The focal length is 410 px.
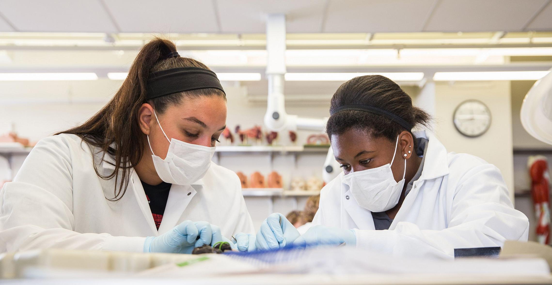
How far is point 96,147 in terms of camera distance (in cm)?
163

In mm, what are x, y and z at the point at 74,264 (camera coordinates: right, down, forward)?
(-276, 168, 559)

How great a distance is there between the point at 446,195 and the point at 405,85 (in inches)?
212

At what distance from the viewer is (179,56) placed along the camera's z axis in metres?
1.78

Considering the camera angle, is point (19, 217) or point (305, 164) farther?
point (305, 164)

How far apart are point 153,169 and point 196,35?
432 cm

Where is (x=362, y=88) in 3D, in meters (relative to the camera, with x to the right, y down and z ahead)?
(0.36, -0.22, 1.67)

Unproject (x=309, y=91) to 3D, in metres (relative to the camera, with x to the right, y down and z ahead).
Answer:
(0.52, -0.81, 6.43)

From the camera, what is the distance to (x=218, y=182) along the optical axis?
1912 millimetres

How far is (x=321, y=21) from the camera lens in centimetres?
400

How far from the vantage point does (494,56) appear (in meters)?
5.63

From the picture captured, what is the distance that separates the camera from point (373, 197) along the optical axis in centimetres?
170

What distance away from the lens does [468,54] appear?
5.37 meters

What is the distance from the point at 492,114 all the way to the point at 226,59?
3775 millimetres

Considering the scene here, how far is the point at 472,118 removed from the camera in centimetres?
575

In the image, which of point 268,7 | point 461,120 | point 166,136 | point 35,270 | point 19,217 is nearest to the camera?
point 35,270

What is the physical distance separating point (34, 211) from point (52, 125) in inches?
234

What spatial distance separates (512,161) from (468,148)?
653mm

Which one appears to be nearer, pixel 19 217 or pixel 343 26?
pixel 19 217

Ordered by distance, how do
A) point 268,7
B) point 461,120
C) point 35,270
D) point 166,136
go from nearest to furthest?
1. point 35,270
2. point 166,136
3. point 268,7
4. point 461,120

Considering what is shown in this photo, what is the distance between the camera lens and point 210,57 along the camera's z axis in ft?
15.6

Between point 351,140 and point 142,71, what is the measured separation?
878 mm

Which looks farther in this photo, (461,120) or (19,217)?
(461,120)
